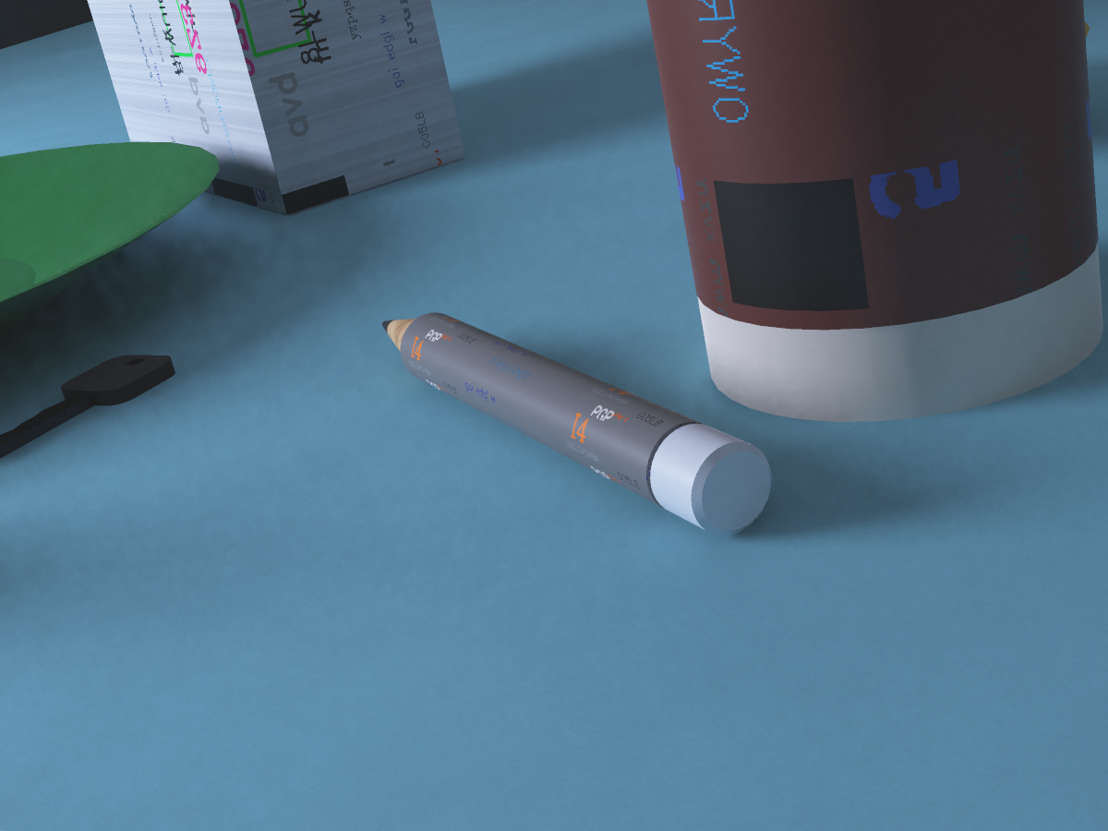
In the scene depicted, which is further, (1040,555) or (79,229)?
(79,229)

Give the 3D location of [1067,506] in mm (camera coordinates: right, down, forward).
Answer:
(65, 11, 188)

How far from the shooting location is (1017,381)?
221mm

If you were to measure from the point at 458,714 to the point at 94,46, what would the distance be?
1055mm

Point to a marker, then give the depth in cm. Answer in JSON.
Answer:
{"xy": [592, 422], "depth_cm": 21.6}

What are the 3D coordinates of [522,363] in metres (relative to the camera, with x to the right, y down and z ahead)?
(-0.005, -0.008, 0.240)

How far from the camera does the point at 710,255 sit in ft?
0.76

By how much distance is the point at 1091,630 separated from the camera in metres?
0.16

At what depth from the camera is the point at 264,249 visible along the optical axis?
0.40 meters

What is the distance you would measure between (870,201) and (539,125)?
29.2 centimetres

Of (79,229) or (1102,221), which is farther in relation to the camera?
(79,229)

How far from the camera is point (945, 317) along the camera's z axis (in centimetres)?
21.5

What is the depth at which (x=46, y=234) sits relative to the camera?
444mm

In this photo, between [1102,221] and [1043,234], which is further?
[1102,221]

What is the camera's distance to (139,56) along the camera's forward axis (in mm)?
501

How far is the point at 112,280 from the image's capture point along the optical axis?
406 millimetres

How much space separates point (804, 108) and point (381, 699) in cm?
9.9

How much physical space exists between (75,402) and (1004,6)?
194 millimetres
